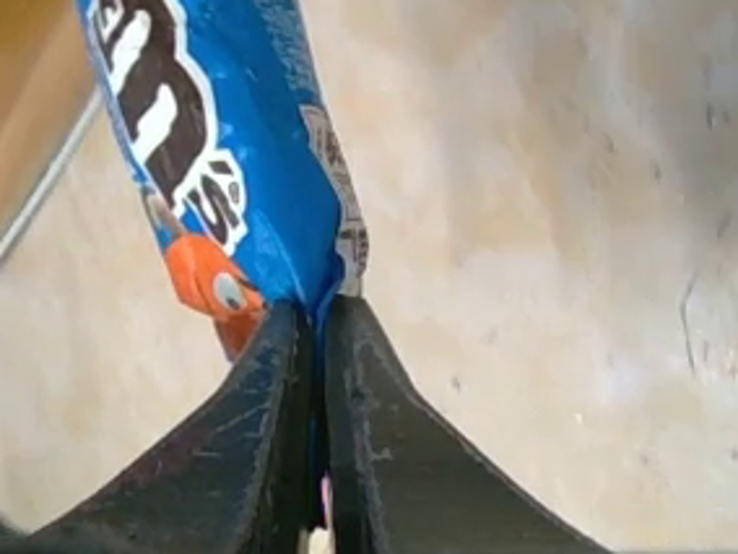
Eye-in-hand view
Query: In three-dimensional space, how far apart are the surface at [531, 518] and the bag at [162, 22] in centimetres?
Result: 9
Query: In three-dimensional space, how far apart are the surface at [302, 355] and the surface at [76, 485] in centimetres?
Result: 36
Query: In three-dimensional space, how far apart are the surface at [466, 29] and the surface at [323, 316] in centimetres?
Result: 11
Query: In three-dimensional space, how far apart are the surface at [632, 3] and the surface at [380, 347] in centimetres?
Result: 10
